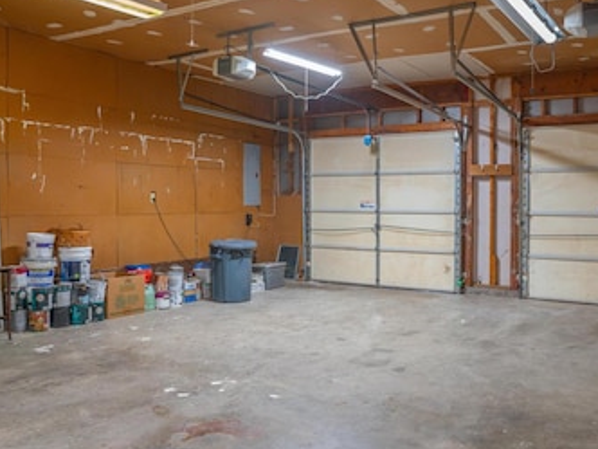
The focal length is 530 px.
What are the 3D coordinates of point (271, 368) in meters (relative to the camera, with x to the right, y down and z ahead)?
(-0.20, 1.20, 4.60)

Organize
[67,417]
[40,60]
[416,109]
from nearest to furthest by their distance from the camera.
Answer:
[67,417] < [40,60] < [416,109]

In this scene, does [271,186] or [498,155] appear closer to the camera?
[498,155]

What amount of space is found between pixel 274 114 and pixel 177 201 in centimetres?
272

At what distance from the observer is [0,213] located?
21.2 ft

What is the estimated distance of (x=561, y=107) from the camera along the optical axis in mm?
7343

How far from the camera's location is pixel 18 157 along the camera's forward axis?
6594 mm

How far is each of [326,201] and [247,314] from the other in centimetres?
323

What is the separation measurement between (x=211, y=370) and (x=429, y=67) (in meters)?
5.24

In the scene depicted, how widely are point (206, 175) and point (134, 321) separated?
113 inches

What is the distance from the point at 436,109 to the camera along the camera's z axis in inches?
300

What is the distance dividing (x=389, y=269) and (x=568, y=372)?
4752 millimetres

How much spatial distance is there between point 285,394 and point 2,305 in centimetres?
386

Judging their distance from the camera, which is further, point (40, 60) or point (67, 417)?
point (40, 60)

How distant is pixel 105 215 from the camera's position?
743 cm

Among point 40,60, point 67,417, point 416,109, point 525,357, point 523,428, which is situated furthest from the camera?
point 416,109

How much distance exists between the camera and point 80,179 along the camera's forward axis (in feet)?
23.5

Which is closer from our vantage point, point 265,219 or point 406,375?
point 406,375

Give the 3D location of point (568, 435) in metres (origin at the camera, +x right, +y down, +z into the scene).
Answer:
(1.62, 1.27, 3.02)

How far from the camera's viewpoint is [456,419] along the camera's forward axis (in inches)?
132

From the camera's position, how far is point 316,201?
9.64 metres

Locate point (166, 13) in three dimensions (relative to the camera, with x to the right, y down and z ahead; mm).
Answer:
(-1279, -2114, 5586)

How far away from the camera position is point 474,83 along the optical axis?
5738mm
